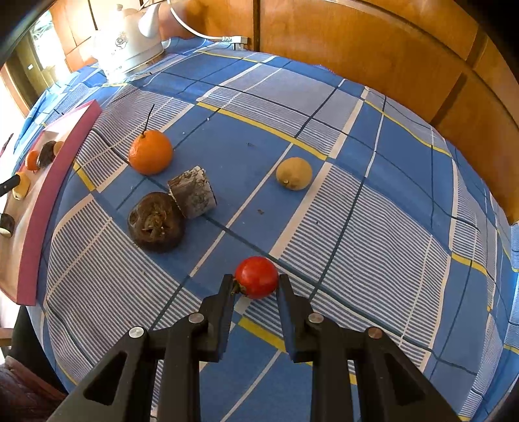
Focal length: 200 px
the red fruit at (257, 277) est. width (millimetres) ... 25
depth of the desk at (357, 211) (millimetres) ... 153
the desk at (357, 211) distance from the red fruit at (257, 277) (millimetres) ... 104
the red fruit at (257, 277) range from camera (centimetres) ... 10.8
